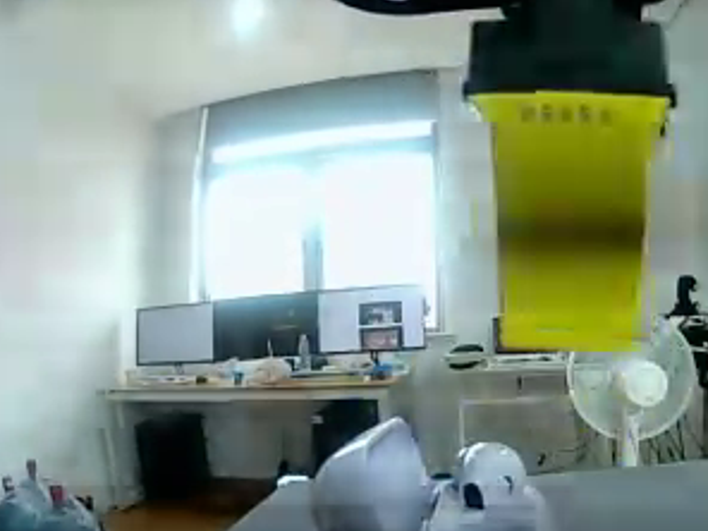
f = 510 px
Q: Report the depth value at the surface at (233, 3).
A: approximately 2.34 m
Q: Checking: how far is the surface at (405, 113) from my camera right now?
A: approximately 3.01 m
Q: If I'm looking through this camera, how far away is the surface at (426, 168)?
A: approximately 3.01 m
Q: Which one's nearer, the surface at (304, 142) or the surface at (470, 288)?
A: the surface at (470, 288)
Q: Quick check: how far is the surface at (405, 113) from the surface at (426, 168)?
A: approximately 0.38 m
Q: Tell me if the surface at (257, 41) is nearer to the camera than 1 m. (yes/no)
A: no
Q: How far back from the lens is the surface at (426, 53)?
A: approximately 2.80 m
